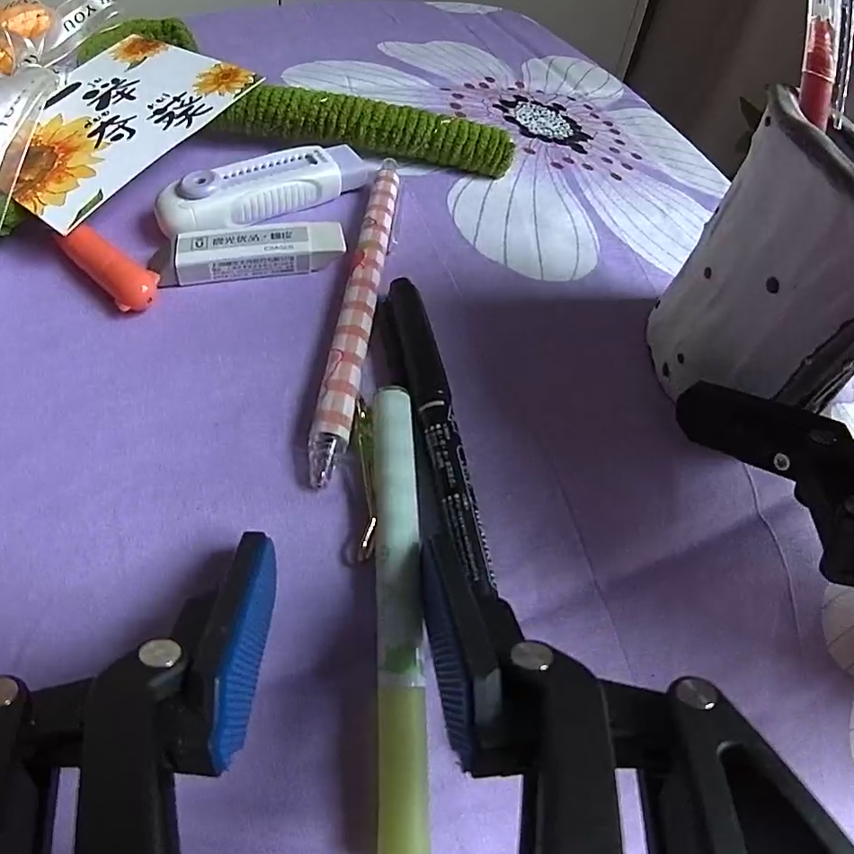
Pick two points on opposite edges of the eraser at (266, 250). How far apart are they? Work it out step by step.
True size ≈ 5.9 cm
Edge pixels: (162, 262), (344, 242)
Size in pixels = √((344 - 162)² + (262 - 242)²) = 183 px
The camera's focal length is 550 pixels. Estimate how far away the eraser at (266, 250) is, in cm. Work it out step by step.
Depth = focal length · true size / size in pixels = 550 · 5.9 / 183 = 17.7 cm
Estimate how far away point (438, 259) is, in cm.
18.4
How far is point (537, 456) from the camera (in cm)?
14.5
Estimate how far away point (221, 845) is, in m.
0.09
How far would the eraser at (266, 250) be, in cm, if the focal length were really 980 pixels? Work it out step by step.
Depth = focal length · true size / size in pixels = 980 · 5.9 / 183 = 31.6 cm
